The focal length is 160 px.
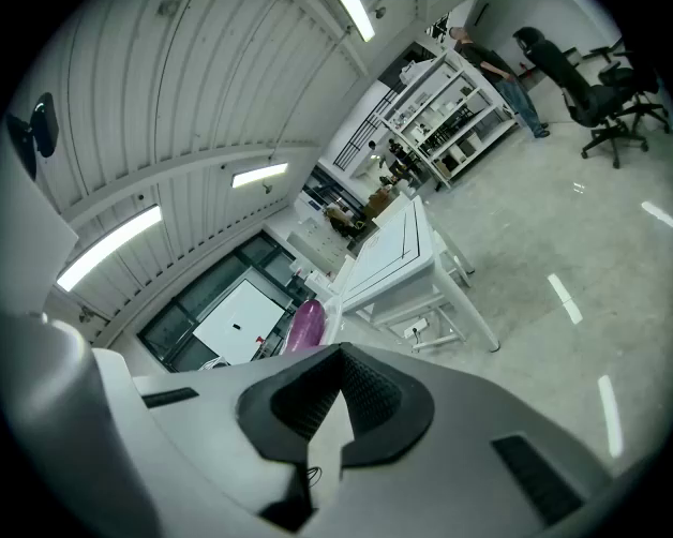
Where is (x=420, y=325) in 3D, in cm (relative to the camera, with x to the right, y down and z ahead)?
(69.3, 47.0, 120.3)

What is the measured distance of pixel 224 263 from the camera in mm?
3162

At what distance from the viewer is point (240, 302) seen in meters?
2.295

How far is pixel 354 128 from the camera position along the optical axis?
5621mm

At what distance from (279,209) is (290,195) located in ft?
1.934

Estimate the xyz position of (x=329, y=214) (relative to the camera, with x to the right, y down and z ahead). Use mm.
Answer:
(-221, -1682, 4852)

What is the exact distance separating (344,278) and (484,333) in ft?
2.804

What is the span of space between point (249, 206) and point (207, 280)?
179.7 cm

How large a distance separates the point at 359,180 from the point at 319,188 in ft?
5.993

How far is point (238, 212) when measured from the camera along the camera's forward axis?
303.4 cm

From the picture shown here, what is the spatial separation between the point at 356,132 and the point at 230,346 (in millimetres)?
8283

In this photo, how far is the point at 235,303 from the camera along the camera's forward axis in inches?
88.22

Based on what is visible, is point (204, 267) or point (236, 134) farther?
point (204, 267)

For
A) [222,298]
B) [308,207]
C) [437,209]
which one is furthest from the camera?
[308,207]

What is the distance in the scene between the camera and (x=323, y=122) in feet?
9.200

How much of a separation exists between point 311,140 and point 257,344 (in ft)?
13.858

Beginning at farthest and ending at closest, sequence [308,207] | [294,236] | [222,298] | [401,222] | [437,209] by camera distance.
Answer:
[308,207] → [294,236] → [222,298] → [437,209] → [401,222]

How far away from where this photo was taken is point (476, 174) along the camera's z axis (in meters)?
1.871

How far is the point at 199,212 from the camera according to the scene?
2034 mm

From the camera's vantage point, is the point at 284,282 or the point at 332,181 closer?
the point at 284,282

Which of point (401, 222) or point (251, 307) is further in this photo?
point (251, 307)

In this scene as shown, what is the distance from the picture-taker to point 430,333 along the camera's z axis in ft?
3.597

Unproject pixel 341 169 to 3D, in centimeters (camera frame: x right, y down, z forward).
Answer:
(17.0, -393.3, 578.1)
